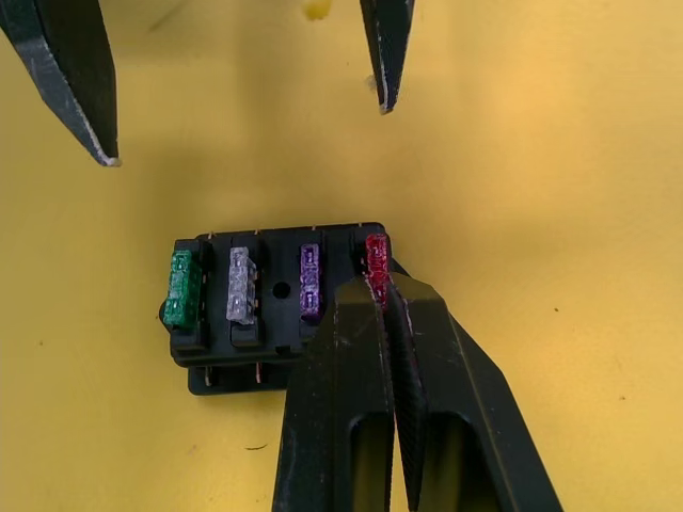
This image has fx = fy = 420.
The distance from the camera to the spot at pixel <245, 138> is 15.2 cm.
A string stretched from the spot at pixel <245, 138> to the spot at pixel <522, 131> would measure 10.1 cm.
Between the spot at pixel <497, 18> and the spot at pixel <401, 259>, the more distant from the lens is the spot at pixel <497, 18>.
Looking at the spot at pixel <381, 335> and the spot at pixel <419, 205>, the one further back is the spot at pixel <419, 205>.
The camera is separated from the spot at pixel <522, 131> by 15.3 cm.
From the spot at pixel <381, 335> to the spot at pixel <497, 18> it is 15.6 cm.
